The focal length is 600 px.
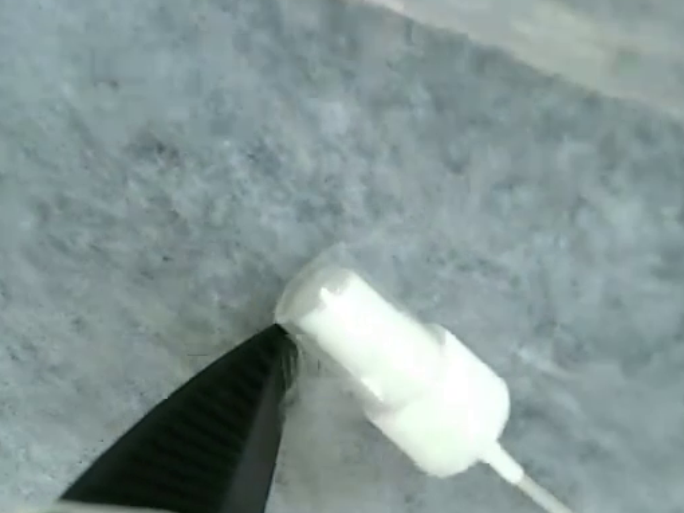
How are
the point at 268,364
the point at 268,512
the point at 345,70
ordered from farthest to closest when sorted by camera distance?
1. the point at 268,512
2. the point at 268,364
3. the point at 345,70

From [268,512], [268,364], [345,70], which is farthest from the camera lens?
[268,512]

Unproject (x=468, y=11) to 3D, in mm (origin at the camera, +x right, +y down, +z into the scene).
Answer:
(18, -35, 88)

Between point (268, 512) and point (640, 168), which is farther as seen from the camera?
point (268, 512)

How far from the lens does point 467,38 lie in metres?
0.090

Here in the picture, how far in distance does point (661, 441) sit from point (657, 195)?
0.191 feet

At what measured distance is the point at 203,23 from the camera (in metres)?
0.093

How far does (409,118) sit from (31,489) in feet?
0.482

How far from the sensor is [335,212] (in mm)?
108

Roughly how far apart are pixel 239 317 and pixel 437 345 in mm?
41

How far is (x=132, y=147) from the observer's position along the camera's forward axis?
0.348ft

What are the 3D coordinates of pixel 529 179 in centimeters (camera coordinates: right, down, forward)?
(3.1, -1.3, 10.1)

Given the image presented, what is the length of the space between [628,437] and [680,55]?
0.258 ft

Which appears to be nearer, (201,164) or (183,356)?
(201,164)

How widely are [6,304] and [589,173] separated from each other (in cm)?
12.0

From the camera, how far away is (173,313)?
0.414 ft

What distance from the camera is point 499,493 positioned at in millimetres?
144

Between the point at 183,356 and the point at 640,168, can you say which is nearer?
the point at 640,168

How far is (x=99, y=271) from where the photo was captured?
0.123 meters

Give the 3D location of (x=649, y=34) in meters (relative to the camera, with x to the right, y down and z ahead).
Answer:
(0.043, -0.031, 0.087)

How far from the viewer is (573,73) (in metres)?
0.091

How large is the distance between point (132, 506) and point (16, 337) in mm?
71

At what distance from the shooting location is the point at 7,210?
0.383ft
